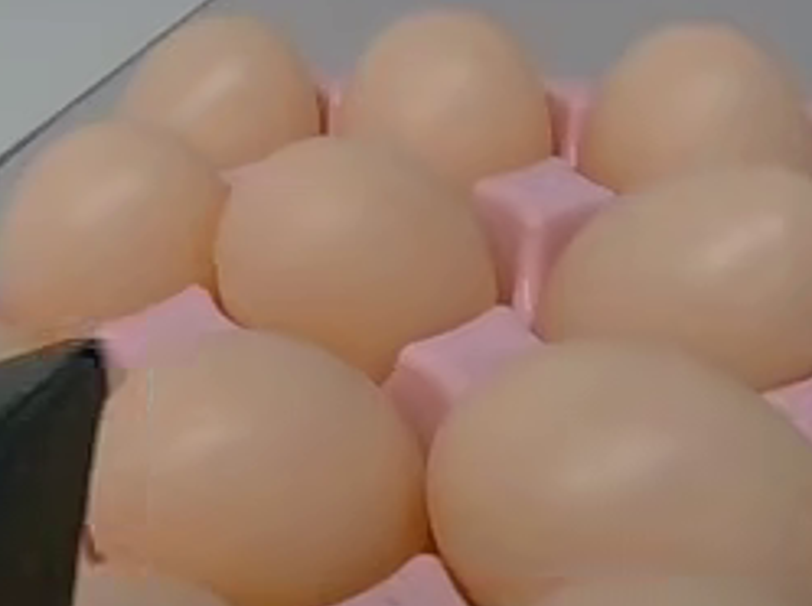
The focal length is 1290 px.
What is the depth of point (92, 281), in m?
0.185
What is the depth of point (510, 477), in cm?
13.1
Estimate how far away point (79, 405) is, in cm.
9.7
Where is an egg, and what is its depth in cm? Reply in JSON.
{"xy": [350, 252], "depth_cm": 17.3}
